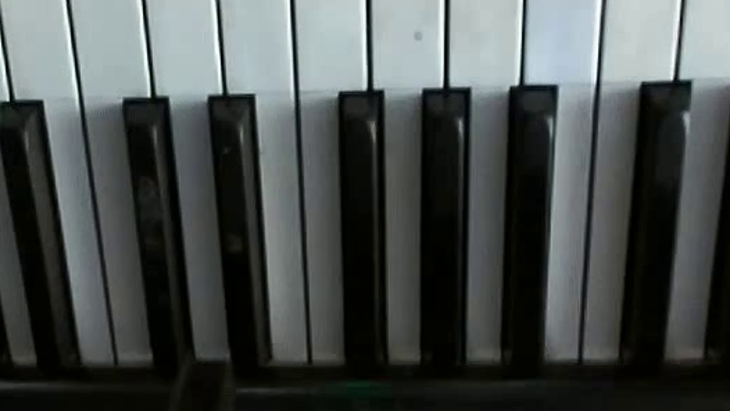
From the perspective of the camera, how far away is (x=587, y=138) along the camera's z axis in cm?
33.2

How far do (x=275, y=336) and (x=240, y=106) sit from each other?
0.08m

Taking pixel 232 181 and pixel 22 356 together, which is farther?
pixel 22 356

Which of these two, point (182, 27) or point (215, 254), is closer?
point (182, 27)

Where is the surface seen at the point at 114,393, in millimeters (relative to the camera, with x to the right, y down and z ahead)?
(-88, 66, 348)

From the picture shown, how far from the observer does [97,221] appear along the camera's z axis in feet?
1.14

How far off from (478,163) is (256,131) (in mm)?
73

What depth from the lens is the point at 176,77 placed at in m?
0.33

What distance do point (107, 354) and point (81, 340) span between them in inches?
0.42

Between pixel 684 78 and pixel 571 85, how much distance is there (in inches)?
1.35

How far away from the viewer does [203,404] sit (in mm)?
138

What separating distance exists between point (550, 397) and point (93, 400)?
0.16 metres

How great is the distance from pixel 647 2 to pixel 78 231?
0.651 feet

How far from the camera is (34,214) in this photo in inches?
13.19

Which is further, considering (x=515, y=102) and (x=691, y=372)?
(x=691, y=372)

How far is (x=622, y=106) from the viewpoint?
1.078ft

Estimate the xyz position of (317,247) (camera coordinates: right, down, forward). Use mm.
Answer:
(-17, 15, 346)

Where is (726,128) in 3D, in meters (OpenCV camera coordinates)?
(0.113, -0.024, 0.329)

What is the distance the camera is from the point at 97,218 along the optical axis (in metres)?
0.35

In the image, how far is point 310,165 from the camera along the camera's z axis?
0.34 m

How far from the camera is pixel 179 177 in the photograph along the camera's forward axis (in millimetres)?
339
